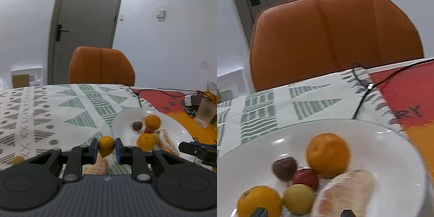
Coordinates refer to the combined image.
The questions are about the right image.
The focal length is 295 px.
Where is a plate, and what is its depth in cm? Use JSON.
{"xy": [393, 145], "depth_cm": 24.8}
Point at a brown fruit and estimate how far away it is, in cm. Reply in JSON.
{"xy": [284, 168], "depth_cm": 28.6}
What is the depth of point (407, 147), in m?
0.233
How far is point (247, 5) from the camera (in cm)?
155.3
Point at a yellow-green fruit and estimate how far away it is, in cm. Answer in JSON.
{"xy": [299, 199], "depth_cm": 23.5}
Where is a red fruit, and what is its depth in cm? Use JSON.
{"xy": [305, 178], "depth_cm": 26.1}
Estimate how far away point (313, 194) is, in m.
0.239
